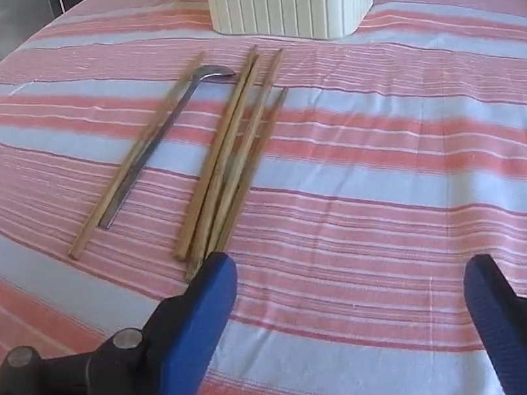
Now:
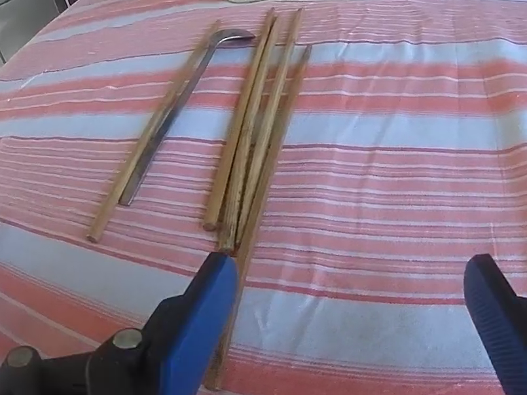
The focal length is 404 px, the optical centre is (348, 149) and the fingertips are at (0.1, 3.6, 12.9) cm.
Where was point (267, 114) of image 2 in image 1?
[240, 154]
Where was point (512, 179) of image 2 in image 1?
[456, 237]
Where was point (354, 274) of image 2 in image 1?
[302, 313]
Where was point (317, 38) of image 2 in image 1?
[293, 81]
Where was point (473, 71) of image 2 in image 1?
[435, 127]
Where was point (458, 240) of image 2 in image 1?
[397, 289]
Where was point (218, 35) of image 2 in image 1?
[202, 70]
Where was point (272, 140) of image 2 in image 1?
[241, 181]
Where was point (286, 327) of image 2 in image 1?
[239, 353]
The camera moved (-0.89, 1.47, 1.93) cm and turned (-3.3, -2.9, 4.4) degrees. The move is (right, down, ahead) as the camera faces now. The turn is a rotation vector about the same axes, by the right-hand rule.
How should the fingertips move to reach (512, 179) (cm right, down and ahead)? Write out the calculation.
In image 1: (456, 237)
Lens distortion: too large to triangulate
Depth by eye ≈ 17.6 cm
Right of the camera ≈ 7.6 cm
Down from the camera ≈ 1.4 cm
From the fingertips = (right, down, depth) - fingertips = (7.6, 1.4, 17.6) - (0.1, 3.6, 12.9) = (7.5, -2.2, 4.7) cm
Between the fingers? no
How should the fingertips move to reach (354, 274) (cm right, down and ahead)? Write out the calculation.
In image 1: (302, 313)
Lens distortion: too large to triangulate
Depth by eye ≈ 15.0 cm
Right of the camera ≈ 0.2 cm
Down from the camera ≈ 4.8 cm
From the fingertips = (right, down, depth) - fingertips = (0.2, 4.8, 15.0) - (0.1, 3.6, 12.9) = (0.1, 1.2, 2.1) cm
Between the fingers? no
